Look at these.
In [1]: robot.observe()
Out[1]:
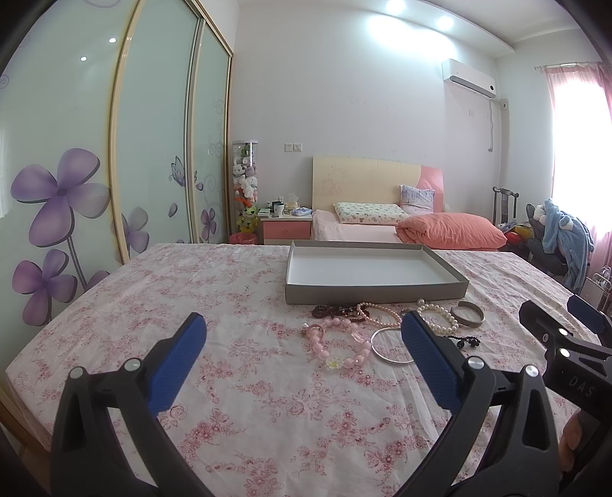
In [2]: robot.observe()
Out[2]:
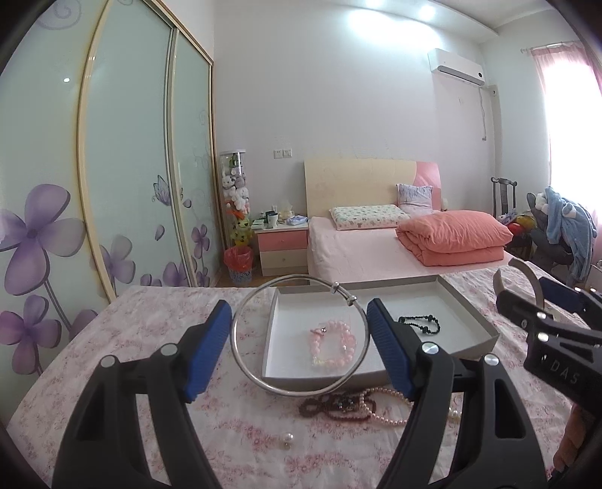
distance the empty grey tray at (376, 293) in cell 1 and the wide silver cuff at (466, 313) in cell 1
Approximately 16.7 cm.
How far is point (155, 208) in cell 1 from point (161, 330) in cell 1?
About 111.3 cm, straight-line.
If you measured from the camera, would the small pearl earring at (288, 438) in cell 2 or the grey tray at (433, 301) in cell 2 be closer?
The small pearl earring sits closer.
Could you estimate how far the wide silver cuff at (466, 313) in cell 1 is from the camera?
The camera is 31.2 cm from the wide silver cuff at (466, 313) in cell 1.
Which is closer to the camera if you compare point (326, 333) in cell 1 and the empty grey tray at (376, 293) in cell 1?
point (326, 333) in cell 1
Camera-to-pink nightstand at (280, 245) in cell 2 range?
I'd estimate 203.2 cm.
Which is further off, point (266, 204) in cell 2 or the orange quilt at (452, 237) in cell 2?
Probably point (266, 204) in cell 2.
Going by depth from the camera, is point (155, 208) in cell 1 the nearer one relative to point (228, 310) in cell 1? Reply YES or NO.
NO
